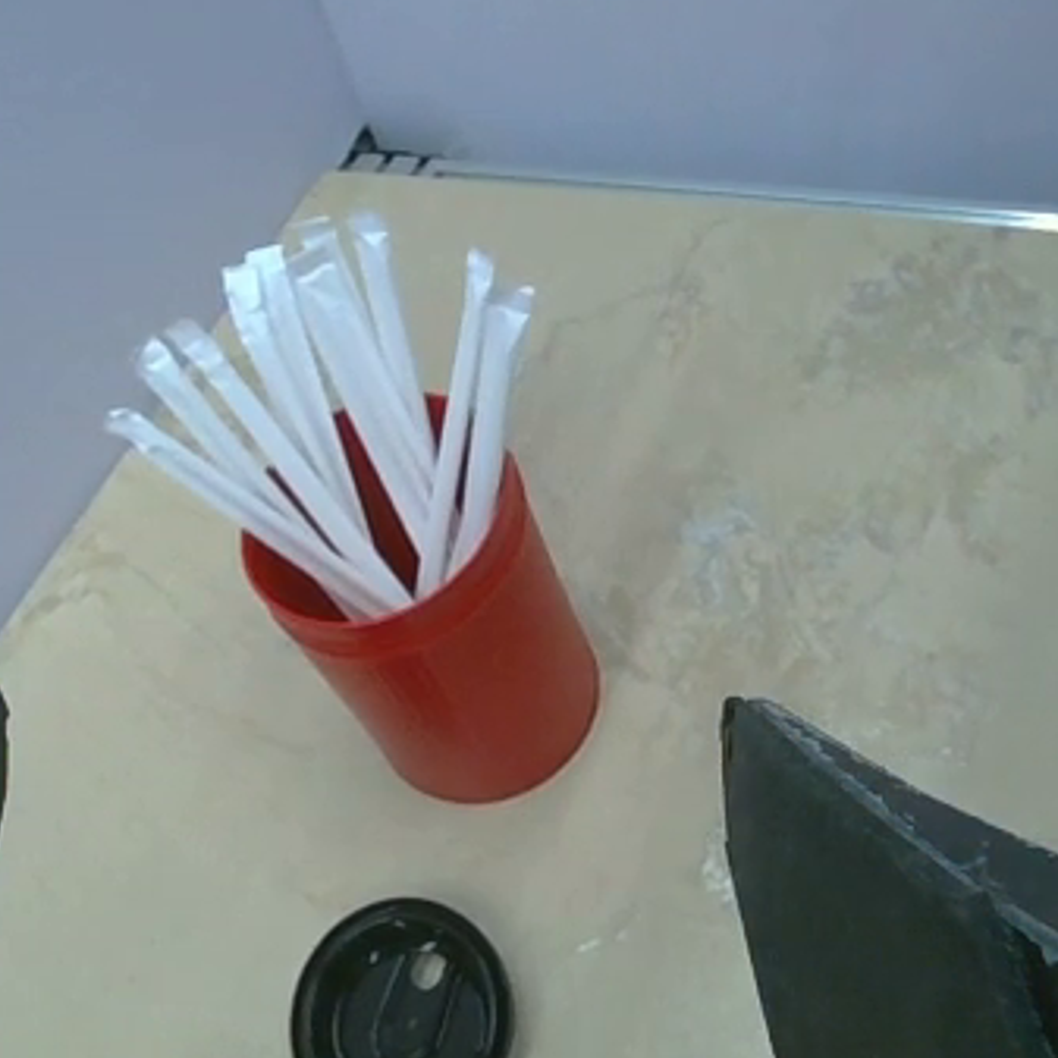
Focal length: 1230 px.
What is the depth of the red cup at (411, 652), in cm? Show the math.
True span ≈ 9.8 cm
Opposite edges: (330, 686), (562, 591)
Apparent span = sqrt((562 - 330)^2 + (686 - 591)^2) = 251 px
Depth = focal length * true span / apparent span = 1230 * 9.8 / 251 = 48.0 cm
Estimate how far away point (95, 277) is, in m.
0.695
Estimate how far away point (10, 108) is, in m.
0.625
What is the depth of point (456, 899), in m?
0.510
